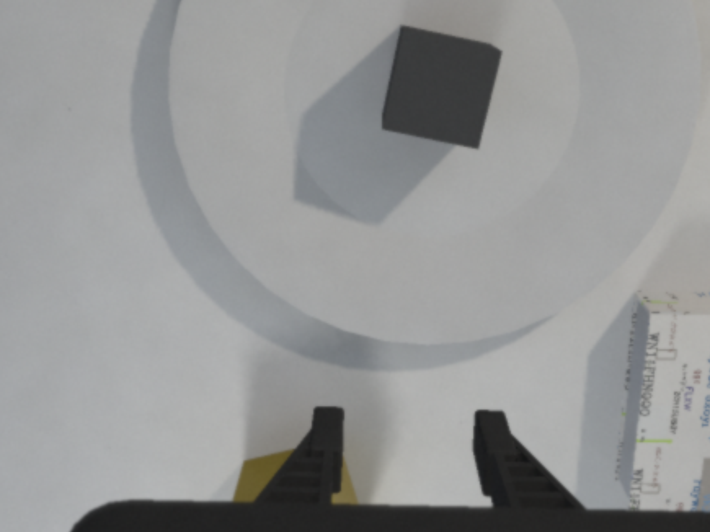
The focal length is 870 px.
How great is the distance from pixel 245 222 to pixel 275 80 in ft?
0.249

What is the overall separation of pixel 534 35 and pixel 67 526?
398mm

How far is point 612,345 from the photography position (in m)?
0.494

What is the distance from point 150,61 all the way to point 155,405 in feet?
0.653

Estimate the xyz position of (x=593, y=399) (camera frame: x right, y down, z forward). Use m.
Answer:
(0.138, 0.077, 0.505)

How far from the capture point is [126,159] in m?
0.468

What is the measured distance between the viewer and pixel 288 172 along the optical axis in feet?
1.510

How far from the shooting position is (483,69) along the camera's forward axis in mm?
397

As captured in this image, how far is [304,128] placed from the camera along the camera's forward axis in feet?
1.493

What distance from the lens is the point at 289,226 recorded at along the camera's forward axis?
1.525ft

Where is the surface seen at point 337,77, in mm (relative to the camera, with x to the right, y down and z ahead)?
(-9, -98, 446)

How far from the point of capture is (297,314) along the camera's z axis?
49.4 cm

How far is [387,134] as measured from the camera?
1.492ft
